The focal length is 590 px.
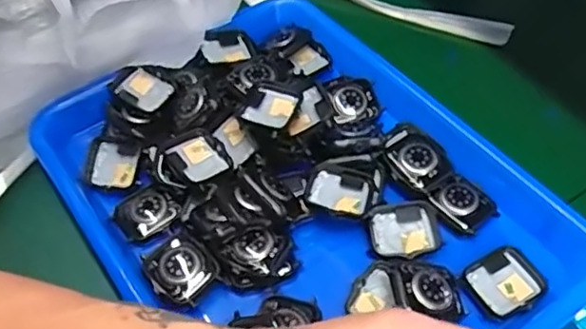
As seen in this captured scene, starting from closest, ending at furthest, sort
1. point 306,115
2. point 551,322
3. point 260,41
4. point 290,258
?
point 551,322 → point 290,258 → point 306,115 → point 260,41

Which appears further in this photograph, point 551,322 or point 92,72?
point 92,72

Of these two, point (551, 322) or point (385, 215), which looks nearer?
point (551, 322)

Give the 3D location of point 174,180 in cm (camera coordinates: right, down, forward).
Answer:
(-8.1, 1.1, 40.2)

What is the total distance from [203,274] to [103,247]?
73mm

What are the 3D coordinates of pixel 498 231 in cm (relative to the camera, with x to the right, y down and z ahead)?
(13.3, 4.3, 38.3)

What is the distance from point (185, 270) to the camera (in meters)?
0.35

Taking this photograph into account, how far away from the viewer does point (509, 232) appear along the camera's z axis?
1.255 ft

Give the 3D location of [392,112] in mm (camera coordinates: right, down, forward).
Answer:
(74, -38, 439)

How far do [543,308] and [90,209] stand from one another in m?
0.29

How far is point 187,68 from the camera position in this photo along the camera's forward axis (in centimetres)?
44.0

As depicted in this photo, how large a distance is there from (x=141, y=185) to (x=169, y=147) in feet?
0.11

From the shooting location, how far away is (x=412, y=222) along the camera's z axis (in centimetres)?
38.7

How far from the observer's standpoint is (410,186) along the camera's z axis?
39.5 cm

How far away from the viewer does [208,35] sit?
46.5 cm

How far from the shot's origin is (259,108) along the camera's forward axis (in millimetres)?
401

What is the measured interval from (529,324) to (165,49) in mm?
332

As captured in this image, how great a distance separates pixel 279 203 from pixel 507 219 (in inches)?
5.91

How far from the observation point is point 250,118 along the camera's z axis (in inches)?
15.41

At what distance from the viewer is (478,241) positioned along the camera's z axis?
1.243 ft

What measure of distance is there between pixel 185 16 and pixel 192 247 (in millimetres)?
187

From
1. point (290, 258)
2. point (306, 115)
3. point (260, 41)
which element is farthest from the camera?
point (260, 41)

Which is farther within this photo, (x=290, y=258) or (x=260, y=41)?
(x=260, y=41)
